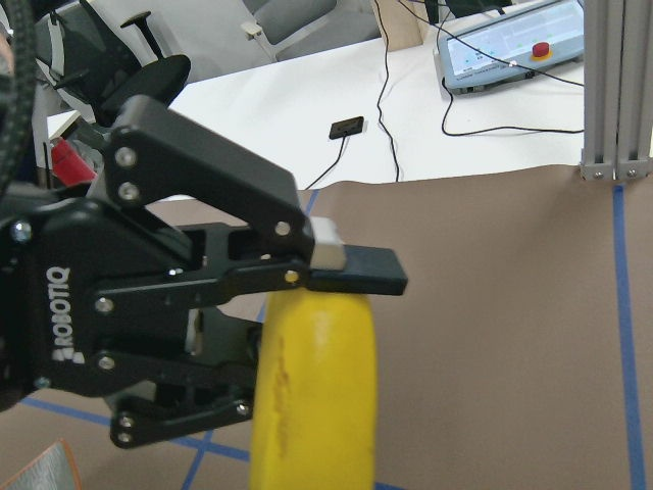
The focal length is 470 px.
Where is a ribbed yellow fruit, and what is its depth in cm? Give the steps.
Position in the image: (316, 382)
Edges: (256, 388), (375, 392)
Span in pixels = √((375 − 256)² + (392 − 388)²) = 119 px
Physical span ≈ 4.0 cm
Depth = focal length × physical span ÷ span in pixels = 470 × 4.0 ÷ 119 = 15.8 cm
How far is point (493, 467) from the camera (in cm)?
39.1
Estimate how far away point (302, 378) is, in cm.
15.1
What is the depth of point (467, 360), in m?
0.46
